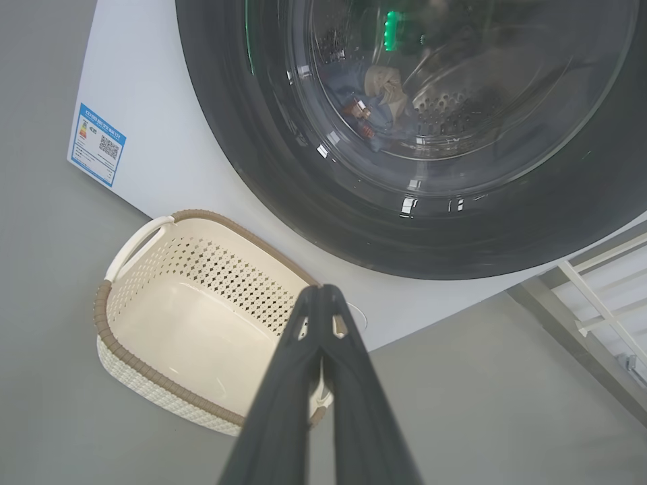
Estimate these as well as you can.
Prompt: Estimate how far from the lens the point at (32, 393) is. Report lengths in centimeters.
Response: Roughly 33.1 cm.

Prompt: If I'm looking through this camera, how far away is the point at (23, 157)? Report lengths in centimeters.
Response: Roughly 45.4 cm.

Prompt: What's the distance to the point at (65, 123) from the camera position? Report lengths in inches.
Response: Roughly 20.3 in.

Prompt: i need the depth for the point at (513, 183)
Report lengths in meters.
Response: Roughly 0.320 m.

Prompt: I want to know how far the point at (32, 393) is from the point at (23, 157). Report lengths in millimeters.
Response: Roughly 326 mm.

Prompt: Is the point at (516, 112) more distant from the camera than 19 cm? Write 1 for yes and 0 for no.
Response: 1

